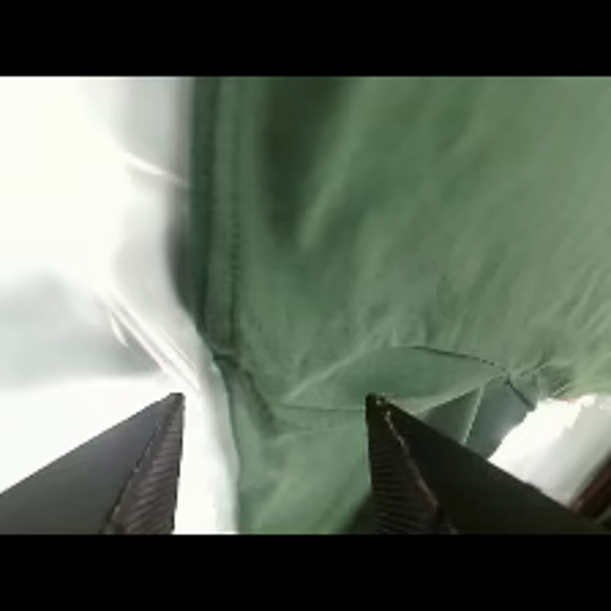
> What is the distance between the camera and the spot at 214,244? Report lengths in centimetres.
Approximately 16.6 centimetres
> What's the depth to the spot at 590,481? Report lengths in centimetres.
Approximately 66.6 centimetres
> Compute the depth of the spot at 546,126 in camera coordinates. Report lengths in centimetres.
Approximately 23.7 centimetres
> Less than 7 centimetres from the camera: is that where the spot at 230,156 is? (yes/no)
No
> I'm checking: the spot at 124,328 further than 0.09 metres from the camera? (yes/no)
Yes
